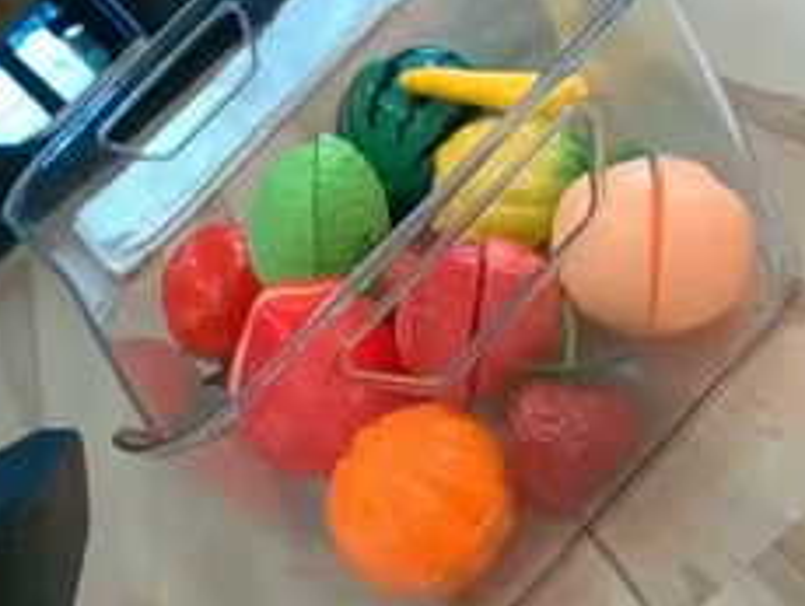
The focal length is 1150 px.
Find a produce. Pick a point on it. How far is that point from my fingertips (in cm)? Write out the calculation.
Where the fingertips would meet: pixel (498, 479), depth ≈ 10.9 cm
Produce: pixel (418, 513), depth ≈ 27.7 cm
Ahead = object depth - fingertip depth = 27.7 - 10.9 = 16.8 cm
Right of the fingertips ≈ -0.3 cm
Down from the fingertips ≈ 3.7 cm
Total distance = sqrt(ahead^2 + right^2 + down^2) = sqrt(16.8^2 + (-0.3)^2 + 3.7^2) = 17.2 cm
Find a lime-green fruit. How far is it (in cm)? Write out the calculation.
Location: (316, 222)
Edge pixels: (250, 215), (385, 200)
Span in the image = sqrt((385 - 250)^2 + (215 - 200)^2) = 136 px
Real span ≈ 4.7 cm
Distance from the camera = focal length * real span / span in the image = 1150 * 4.7 / 136 = 39.7 cm
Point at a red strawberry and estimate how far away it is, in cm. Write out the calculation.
Location: (575, 422)
Edge pixels: (574, 387), (574, 513)
Span in the image = 513 - 387 = 126 px
Real span ≈ 3.3 cm
Distance from the camera = focal length * real span / span in the image = 1150 * 3.3 / 126 = 30.1 cm
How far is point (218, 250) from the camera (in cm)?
42.4
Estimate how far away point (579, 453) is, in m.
0.288
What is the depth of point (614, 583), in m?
0.277
